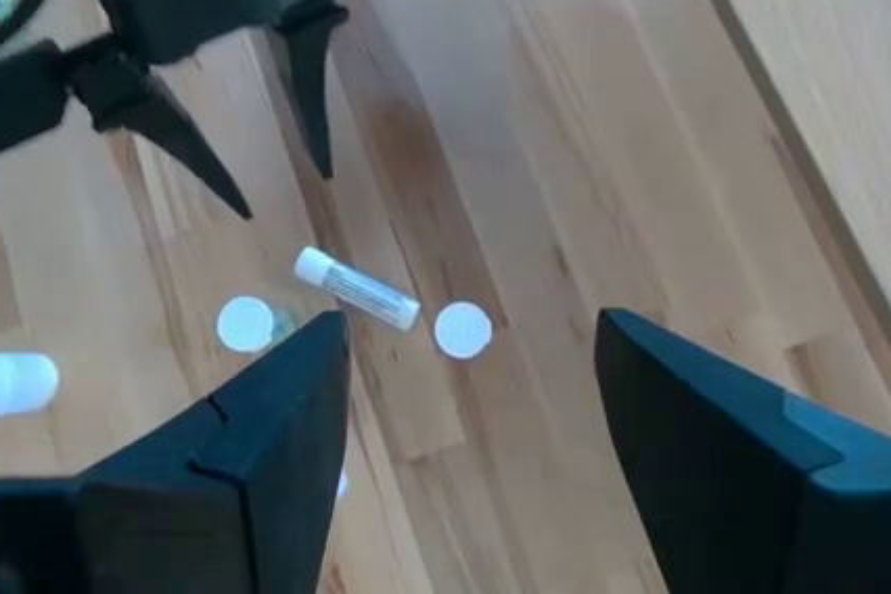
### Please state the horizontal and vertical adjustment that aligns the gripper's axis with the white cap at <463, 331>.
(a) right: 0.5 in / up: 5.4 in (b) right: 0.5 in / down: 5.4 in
b

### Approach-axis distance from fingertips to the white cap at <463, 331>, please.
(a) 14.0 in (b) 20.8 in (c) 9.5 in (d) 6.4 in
c

